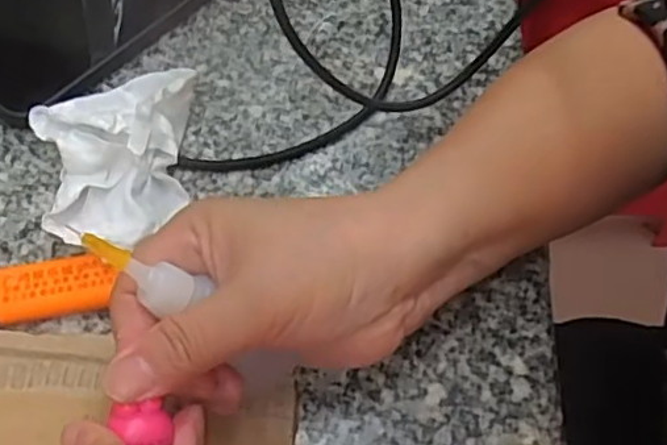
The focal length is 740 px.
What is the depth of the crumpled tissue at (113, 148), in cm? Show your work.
Opposite edges: (130, 79), (130, 249)
True size: about 7.6 cm
Size in pixels = 249 - 79 = 170 px
Depth = focal length * true size / size in pixels = 740 * 7.6 / 170 = 33.1 cm
